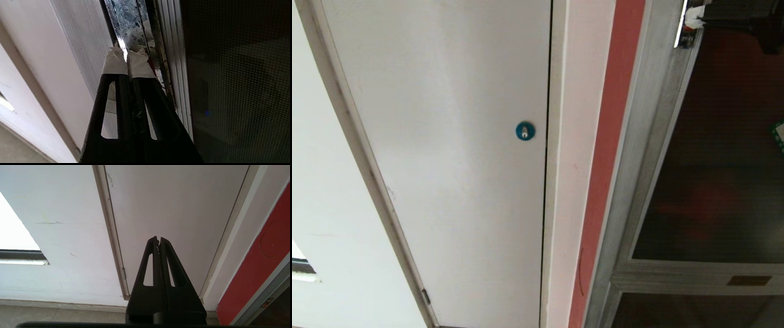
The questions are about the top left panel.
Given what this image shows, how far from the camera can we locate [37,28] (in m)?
0.597

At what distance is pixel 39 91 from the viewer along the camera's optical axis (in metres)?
0.930

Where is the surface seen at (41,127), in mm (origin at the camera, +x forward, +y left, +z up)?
(1216, 487, -220)

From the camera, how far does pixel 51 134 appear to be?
119.2 cm

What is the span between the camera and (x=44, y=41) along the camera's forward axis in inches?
24.42

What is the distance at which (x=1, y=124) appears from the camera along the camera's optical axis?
1.991m

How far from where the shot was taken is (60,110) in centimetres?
96.3

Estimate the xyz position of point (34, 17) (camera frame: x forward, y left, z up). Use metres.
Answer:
(0.565, 0.247, 0.143)

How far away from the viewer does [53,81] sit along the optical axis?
2.554 feet

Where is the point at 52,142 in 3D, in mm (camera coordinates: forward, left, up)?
(1311, 468, -311)

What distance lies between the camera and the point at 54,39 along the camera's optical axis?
1.919 feet

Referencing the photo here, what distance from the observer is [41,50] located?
0.678 meters
